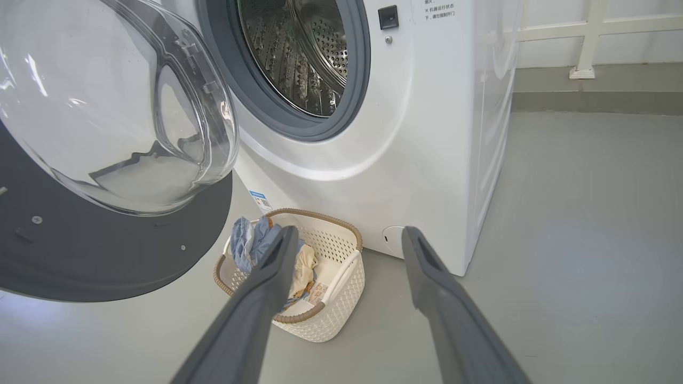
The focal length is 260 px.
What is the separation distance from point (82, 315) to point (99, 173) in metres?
0.765

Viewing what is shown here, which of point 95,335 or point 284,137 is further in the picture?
point 95,335

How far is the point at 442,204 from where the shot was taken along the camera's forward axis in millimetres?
386

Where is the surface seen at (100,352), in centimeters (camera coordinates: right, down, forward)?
(-56.3, 38.1, 58.0)

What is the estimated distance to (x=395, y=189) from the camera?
41.8cm

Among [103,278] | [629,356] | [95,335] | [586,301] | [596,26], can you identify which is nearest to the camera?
[103,278]

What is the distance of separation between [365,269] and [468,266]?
0.667 ft

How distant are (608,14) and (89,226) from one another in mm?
1226

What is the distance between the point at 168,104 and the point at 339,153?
25.6cm

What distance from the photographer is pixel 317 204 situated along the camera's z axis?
1.880 ft

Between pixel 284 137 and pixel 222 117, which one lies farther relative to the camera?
pixel 284 137

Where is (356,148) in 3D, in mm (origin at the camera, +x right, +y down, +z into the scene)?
(24, -68, 429)

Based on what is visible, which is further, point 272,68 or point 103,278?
point 272,68

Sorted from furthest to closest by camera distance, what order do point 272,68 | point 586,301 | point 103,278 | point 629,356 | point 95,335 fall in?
1. point 95,335
2. point 272,68
3. point 586,301
4. point 629,356
5. point 103,278

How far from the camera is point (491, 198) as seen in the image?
0.623 metres

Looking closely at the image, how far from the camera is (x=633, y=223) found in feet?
1.570

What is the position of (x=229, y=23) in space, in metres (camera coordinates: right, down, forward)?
(-0.199, -0.296, 0.460)

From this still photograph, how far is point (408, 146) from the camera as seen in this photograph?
35.2 cm

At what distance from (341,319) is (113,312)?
65.2cm

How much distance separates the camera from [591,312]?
1.275 ft

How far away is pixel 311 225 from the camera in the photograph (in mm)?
581

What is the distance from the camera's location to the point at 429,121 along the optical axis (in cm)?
31.4

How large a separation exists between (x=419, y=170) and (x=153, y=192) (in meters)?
0.328
